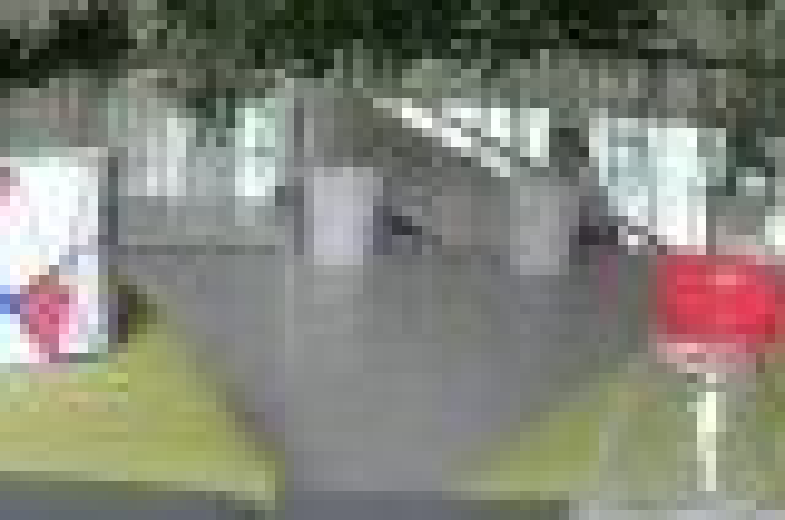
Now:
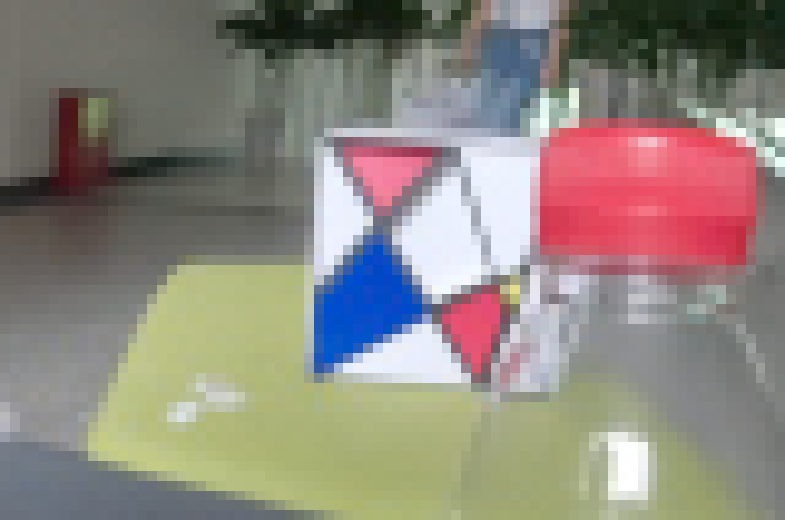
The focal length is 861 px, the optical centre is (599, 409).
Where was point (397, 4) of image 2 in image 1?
[103, 33]
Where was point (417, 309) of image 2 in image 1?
out of view
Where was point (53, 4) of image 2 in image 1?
out of view
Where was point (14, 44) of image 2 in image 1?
out of view
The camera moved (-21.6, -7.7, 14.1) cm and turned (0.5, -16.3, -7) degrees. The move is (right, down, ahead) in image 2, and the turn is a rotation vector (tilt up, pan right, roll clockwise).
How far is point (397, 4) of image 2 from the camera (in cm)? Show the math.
Same point in image 1: (103, 33)
Lens distortion: too large to triangulate
Depth ≈ 541.5 cm
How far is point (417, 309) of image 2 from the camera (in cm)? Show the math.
Same point in image 1: out of view, so can't triangulate
Depth ≈ 71.3 cm
